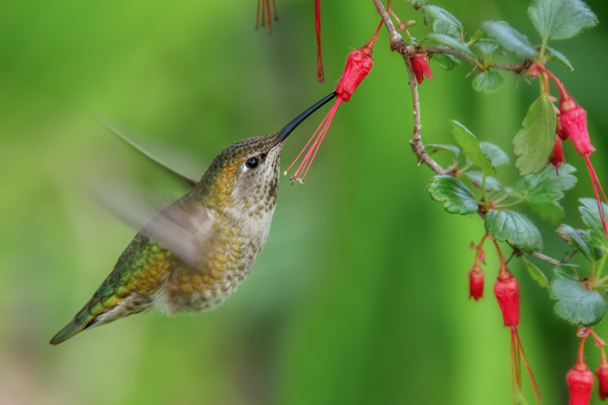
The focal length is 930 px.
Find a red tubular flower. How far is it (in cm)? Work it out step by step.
Pixel: (345, 93)
Opposite edges: (292, 183), (382, 22)
Span in pixels = √((382 - 292)² + (183 - 22)²) = 184 px
True span ≈ 2.2 cm
Depth = focal length · true span / span in pixels = 930 · 2.2 / 184 = 11.1 cm
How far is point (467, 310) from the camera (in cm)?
15.8
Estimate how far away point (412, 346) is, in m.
0.165
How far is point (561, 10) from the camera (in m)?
0.101
